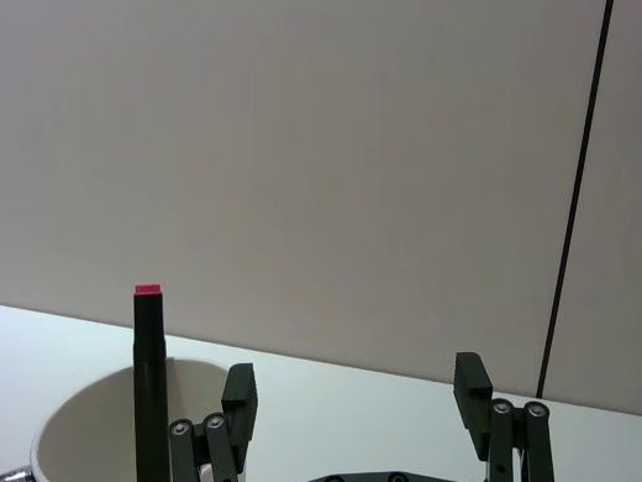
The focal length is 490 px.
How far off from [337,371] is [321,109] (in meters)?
0.227

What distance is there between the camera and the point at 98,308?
0.516 m

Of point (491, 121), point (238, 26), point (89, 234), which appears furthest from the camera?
point (89, 234)

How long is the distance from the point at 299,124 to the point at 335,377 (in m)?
0.219

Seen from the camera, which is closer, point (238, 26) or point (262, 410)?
point (238, 26)

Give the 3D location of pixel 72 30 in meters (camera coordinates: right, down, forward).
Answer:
(-0.207, -0.176, 0.408)

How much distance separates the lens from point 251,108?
382 millimetres

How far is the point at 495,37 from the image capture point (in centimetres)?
30.7

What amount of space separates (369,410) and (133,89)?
32.9 centimetres

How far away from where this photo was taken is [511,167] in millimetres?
335

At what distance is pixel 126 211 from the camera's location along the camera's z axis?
46.0cm

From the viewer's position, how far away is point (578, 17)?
28.8 cm

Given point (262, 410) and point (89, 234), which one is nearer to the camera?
point (262, 410)

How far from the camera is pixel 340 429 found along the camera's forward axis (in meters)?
0.376

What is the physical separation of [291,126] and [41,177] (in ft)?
0.881

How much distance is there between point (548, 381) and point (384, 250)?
17.0 cm

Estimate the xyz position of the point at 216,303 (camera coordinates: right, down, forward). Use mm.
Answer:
(-98, 59, 465)

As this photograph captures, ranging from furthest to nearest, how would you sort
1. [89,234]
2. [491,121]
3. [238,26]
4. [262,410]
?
[89,234], [262,410], [238,26], [491,121]

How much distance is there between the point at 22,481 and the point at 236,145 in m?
0.278

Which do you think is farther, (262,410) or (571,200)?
(262,410)

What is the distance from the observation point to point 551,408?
0.381m

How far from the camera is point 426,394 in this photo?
1.328ft

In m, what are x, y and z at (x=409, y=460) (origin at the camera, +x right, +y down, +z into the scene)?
(0.063, 0.156, 0.347)
